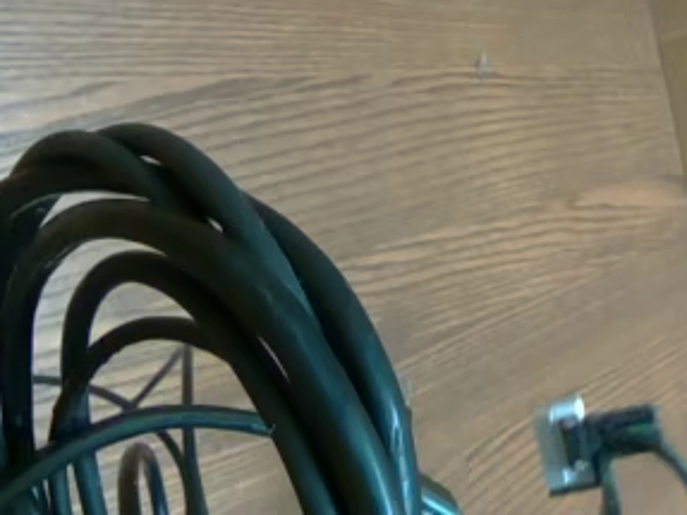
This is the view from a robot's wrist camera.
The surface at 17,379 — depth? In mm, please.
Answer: It's about 143mm away.
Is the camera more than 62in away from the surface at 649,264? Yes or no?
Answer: No.
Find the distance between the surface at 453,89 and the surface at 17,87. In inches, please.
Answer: I get 13.5in.
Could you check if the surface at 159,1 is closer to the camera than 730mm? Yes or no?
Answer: Yes.
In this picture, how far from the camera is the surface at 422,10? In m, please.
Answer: Depth: 0.613m.
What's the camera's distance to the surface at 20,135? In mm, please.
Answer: It's roughly 392mm from the lens.
